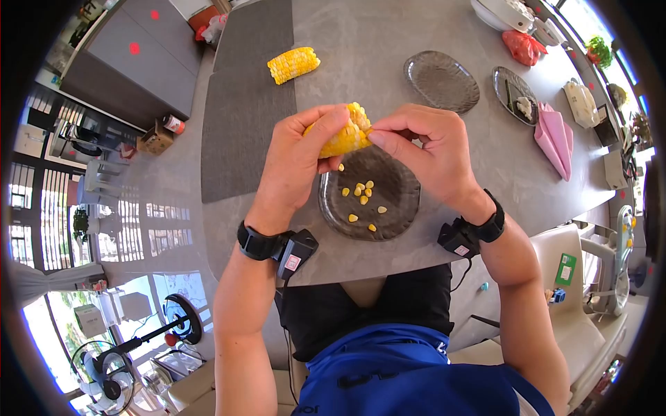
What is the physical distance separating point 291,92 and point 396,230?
0.960 ft

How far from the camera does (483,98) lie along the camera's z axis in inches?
12.31

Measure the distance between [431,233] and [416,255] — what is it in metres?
0.042

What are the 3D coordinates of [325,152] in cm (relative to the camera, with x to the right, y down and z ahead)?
(-1.1, -6.2, 23.1)

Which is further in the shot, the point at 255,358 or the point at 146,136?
the point at 146,136

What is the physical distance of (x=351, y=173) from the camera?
0.317 m

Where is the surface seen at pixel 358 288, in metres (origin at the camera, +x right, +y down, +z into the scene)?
(0.067, 0.238, 0.600)

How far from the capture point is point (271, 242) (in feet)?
0.799

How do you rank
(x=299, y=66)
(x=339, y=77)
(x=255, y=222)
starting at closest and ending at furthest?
1. (x=255, y=222)
2. (x=299, y=66)
3. (x=339, y=77)

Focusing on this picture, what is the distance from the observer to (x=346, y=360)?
0.326 m

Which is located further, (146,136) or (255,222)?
(146,136)

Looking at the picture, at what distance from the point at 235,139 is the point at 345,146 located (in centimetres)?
22.8

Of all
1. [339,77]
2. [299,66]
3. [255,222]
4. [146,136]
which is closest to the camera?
[255,222]

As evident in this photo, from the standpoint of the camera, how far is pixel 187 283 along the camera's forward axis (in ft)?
9.144

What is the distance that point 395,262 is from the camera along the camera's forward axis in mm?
306

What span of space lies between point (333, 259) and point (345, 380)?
8.31 inches

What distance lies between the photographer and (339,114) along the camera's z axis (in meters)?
0.198

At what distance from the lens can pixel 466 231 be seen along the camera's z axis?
24.4 cm

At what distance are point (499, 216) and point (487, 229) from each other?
24mm

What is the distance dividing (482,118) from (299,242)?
1.286 feet

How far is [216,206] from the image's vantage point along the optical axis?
0.335 m

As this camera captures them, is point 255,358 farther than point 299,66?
No

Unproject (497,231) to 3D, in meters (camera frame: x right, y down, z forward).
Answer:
(0.207, 0.030, 0.214)
